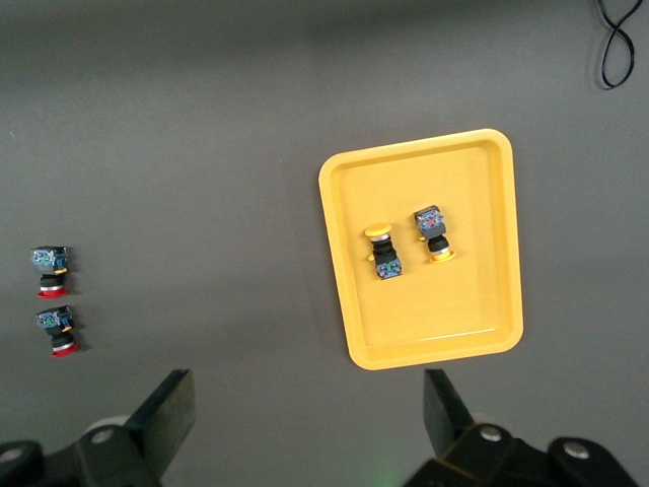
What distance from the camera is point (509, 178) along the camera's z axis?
0.54m

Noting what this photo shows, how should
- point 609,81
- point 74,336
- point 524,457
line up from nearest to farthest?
point 524,457
point 609,81
point 74,336

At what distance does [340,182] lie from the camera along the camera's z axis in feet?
1.87

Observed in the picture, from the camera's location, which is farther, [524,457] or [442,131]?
[442,131]

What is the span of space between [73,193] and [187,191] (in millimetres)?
178

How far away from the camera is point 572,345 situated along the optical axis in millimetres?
618

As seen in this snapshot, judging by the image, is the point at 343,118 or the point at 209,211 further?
the point at 209,211

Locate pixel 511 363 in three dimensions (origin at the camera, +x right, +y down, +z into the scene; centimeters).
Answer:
(29.7, 19.2, 62.9)

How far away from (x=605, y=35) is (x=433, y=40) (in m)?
0.23

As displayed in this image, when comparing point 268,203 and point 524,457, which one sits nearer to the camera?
point 524,457

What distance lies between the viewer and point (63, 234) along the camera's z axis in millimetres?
612

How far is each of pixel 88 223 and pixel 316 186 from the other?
36.1 cm

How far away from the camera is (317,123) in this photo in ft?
1.83

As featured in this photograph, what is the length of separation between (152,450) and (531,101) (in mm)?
598

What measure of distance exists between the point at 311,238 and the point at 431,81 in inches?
10.98

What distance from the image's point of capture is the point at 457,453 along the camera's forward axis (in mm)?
96

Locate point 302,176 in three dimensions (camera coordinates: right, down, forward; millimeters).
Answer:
(-36, -101, 575)

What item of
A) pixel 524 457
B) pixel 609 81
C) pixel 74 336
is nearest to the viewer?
pixel 524 457

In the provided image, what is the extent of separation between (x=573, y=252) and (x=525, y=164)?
154 millimetres

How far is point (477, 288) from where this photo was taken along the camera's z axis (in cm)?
60.1

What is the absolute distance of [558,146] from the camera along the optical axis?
550 millimetres

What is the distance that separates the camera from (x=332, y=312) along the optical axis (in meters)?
0.62

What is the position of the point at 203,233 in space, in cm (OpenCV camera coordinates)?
(-19.1, -1.7, 60.2)
